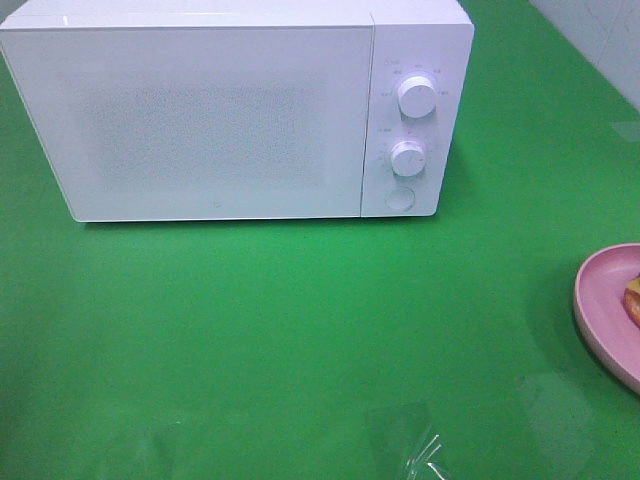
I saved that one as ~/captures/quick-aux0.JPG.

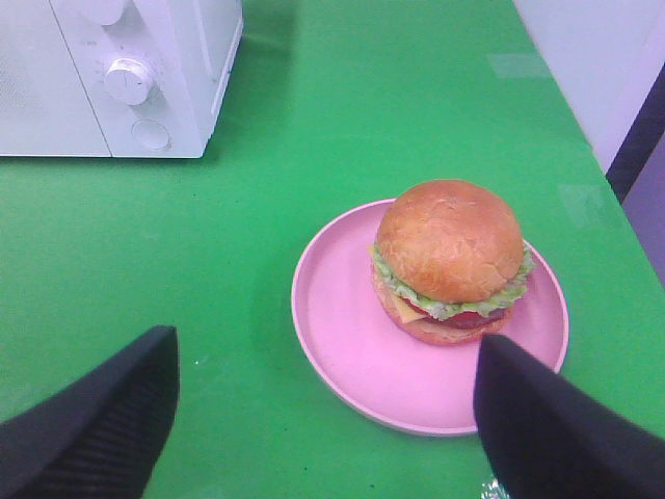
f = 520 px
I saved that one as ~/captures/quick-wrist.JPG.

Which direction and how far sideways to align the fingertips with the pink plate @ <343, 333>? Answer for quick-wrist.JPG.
right 13 mm
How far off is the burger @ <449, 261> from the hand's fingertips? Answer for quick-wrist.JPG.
214 mm
